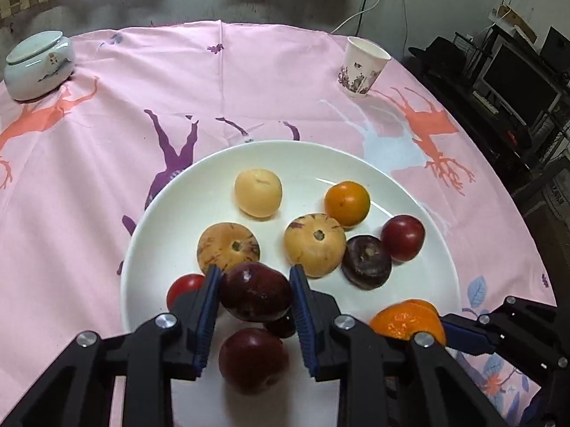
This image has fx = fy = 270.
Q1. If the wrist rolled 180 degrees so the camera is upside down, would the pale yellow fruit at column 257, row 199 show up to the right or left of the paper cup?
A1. right

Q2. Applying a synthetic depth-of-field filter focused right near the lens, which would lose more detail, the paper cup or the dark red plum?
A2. the paper cup

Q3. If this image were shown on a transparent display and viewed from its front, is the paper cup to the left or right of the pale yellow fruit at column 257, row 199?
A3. right

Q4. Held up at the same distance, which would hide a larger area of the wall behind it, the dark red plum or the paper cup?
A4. the paper cup

